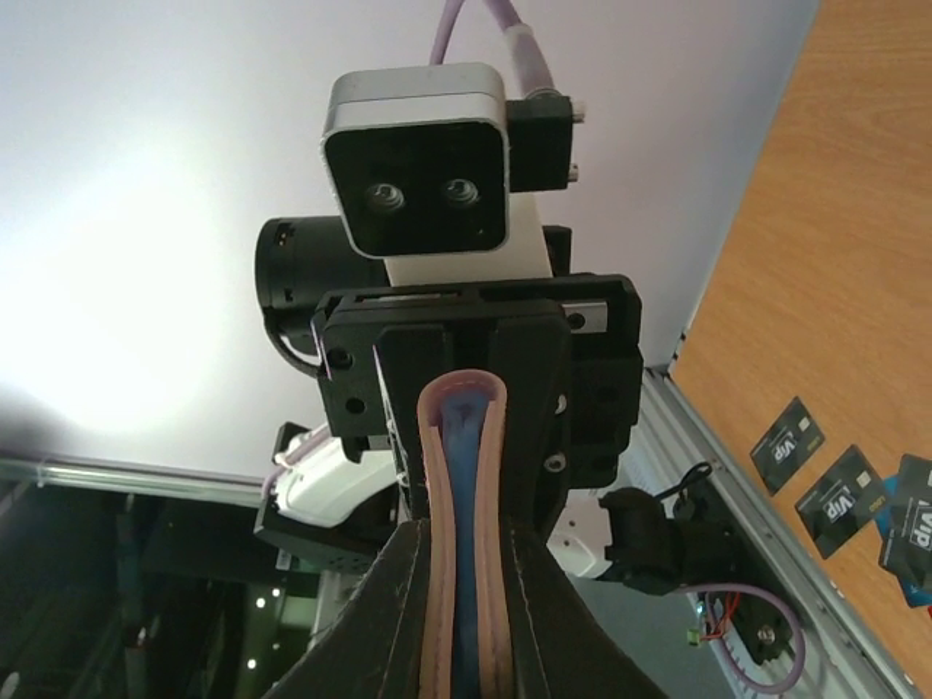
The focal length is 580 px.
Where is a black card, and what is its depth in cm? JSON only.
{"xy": [794, 437], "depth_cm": 51.6}
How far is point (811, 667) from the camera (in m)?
0.458
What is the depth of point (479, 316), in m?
0.159
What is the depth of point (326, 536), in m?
0.446
